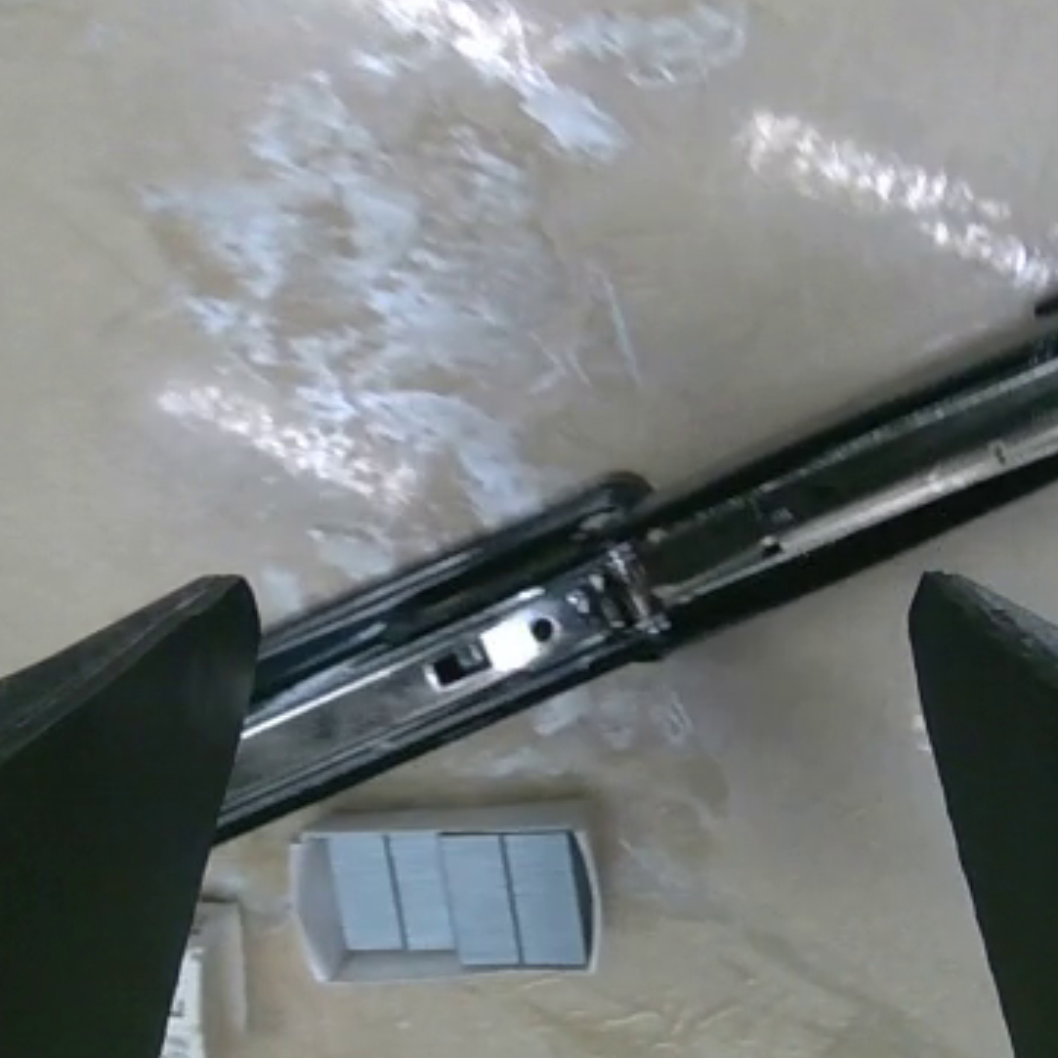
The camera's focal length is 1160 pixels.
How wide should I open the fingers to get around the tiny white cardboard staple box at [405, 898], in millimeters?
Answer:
Approximately 33 millimeters.
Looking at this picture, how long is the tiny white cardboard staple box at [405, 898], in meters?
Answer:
Approximately 0.060 meters.
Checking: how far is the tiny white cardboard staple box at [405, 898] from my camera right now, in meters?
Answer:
Approximately 0.224 meters.
